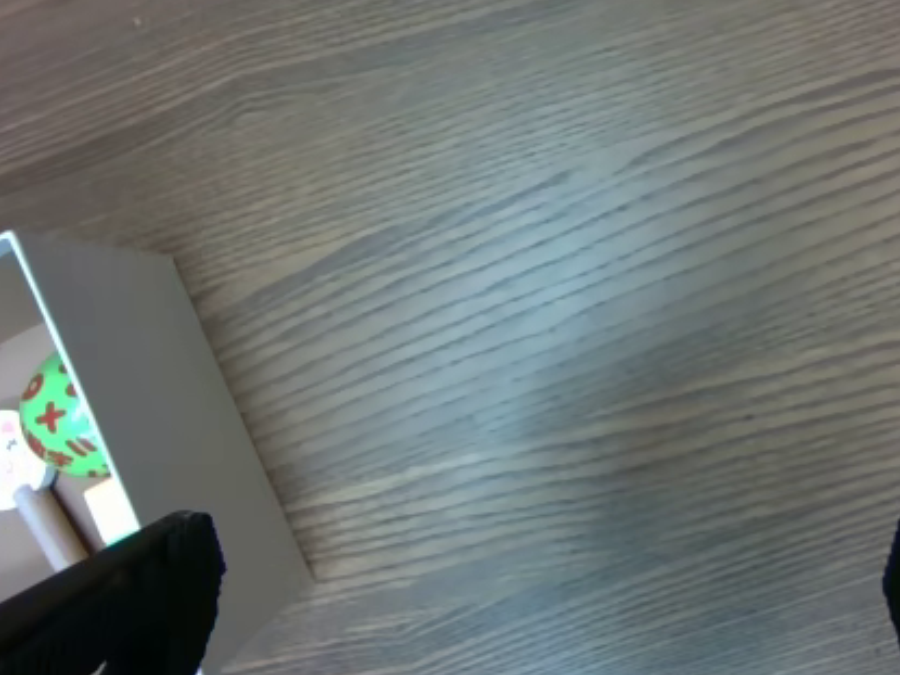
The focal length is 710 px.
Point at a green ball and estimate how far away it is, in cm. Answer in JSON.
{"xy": [59, 430], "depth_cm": 29.8}
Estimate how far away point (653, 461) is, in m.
0.345
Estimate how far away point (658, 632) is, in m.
0.342
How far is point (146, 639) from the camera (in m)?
0.082
